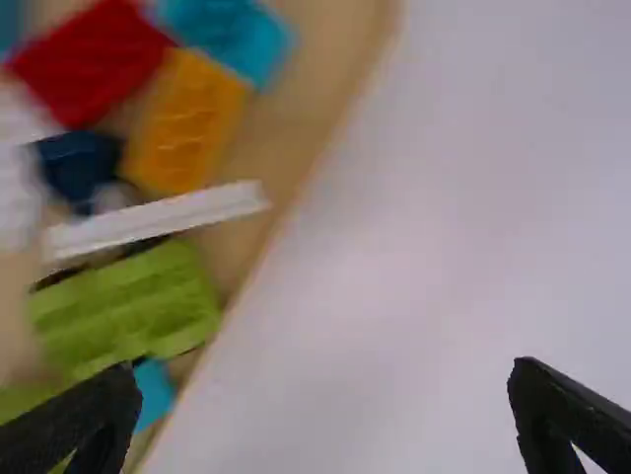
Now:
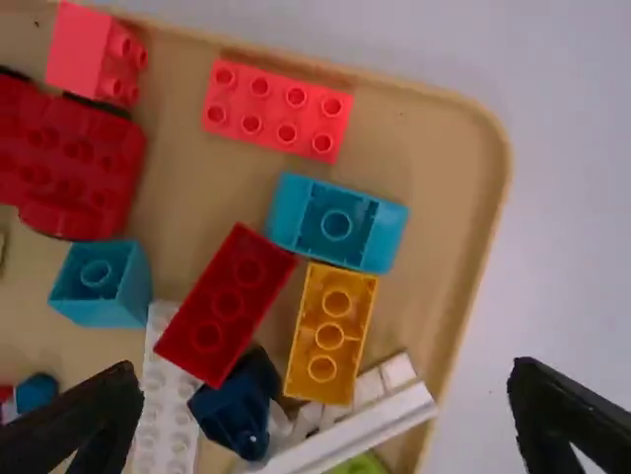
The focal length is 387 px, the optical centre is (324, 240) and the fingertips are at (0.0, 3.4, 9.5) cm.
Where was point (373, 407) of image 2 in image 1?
[200, 191]
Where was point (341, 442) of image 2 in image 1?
[167, 216]
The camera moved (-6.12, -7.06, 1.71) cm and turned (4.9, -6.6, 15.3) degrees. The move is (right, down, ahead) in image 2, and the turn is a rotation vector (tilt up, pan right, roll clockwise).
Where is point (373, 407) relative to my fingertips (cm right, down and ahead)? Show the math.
Same point in image 1: (200, 191)
Lens distortion: small
Corrected for the turn = (200, 191) rotated by (-4.9, 6.6, -15.3) degrees = (244, 252)
Shift in y = 252 - 407 = -155 px
Pixels from centre = 252 - 240 = 12 px
Depth = (focal length · move down - pixels from centre · move ahead) / shift = (387 · (-7.06) - 12 · 1.71) / (-155) = (-2732.22 - 20.52) / (-155) = -2752.74 / (-155) = 17.8 cm
Right of the camera = (x - centre x) · depth / focal length = (373 - 324) · 17.8 / 387 = 2.3 cm
Down from the camera = (y - centre y) · depth / focal length = (407 - 240) · 17.8 / 387 = 7.7 cm
From the fingertips = (right, down, depth) - fingertips = (2.3, 7.7, 17.8) - (0.0, 3.4, 9.5) = (2.3, 4.3, 8.3) cm
If I closed now, would that point be between the fingertips? no
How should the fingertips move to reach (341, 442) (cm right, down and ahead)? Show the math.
Same point in image 1: (167, 216)
Lens distortion: small
Corrected for the turn = (167, 216) rotated by (-4.9, 6.6, -15.3) degrees = (220, 284)
Shift in y = 284 - 442 = -158 px
Pixels from centre = 284 - 240 = 44 px
Depth = (focal length · move down - pixels from centre · move ahead) / shift = (387 · (-7.06) - 44 · 1.71) / (-158) = (-2732.22 - 75.24) / (-158) = -2807.46 / (-158) = 17.8 cm
Right of the camera = (x - centre x) · depth / focal length = (341 - 324) · 17.8 / 387 = 0.8 cm
Down from the camera = (y - centre y) · depth / focal length = (442 - 240) · 17.8 / 387 = 9.3 cm
From the fingertips = (right, down, depth) - fingertips = (0.8, 9.3, 17.8) - (0.0, 3.4, 9.5) = (0.8, 5.9, 8.3) cm
If I closed now, would that point be between the fingertips? no
